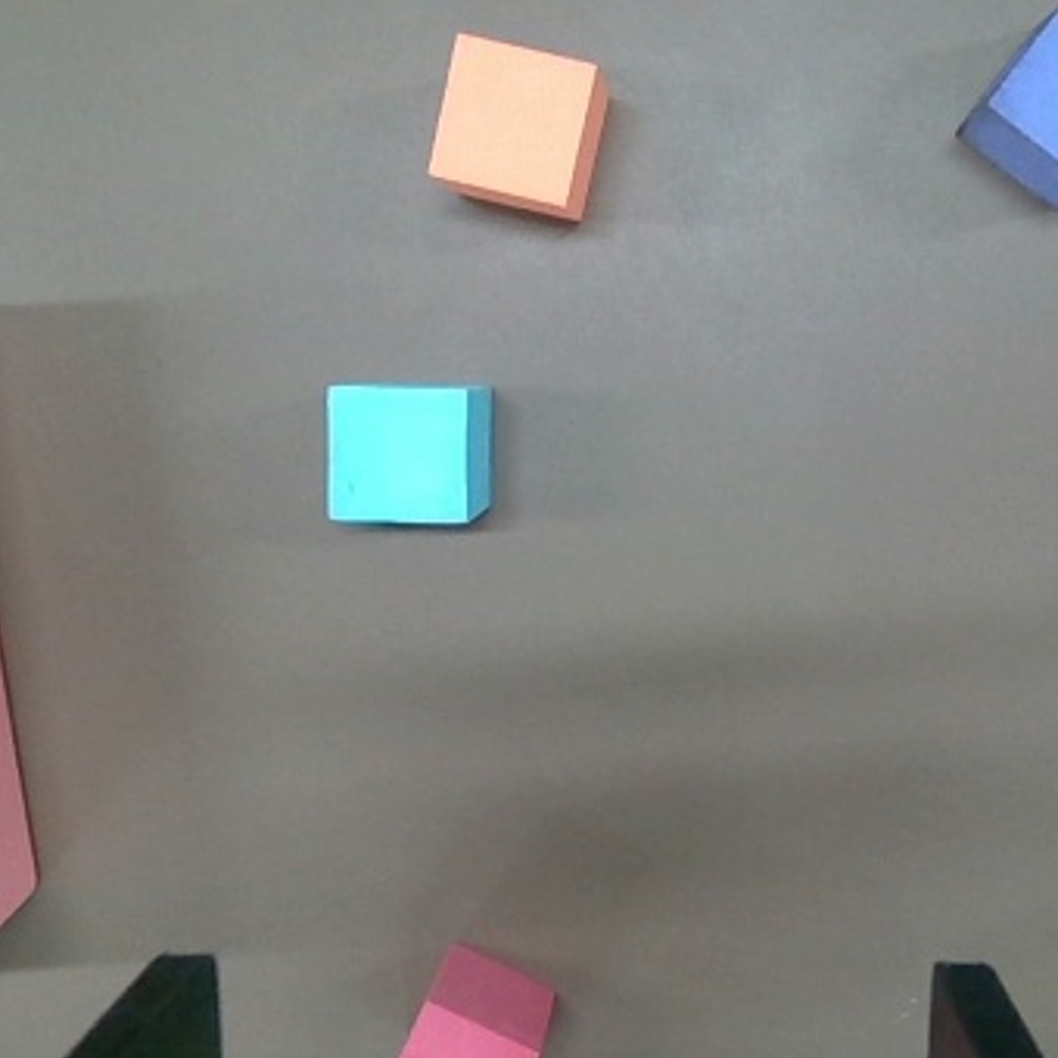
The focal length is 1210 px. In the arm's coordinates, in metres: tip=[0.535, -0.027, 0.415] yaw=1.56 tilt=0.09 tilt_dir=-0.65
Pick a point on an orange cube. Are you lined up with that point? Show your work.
Orange cube: pixel (518, 113)
Where the gripper would land: (681, 524)
Offset right in the picture ≈ -0.063 m
Offset up in the picture ≈ 0.183 m
Picture right, in the arm's axes = (cos(yaw), sin(yaw)) = (cos(1.56), sin(1.56)) = (0.011, 1.000)
Picture up, in the arm's axes = (-sin(yaw), cos(yaw)) = (-1.000, 0.011)
Move = offset right · picture right + offset up · picture up = -0.063 · (0.011, 1.000) + 0.183 · (-1.000, 0.011) = (-0.184, -0.061) m
New position = tip + move = (0.535, -0.027) + (-0.184, -0.061) = (0.351, -0.088) m
Length of the move = √((-0.184)² + (-0.061)²) = 0.194 m
Lined up (within 0.02 m)? 0.194 ≥ 0.02, so no
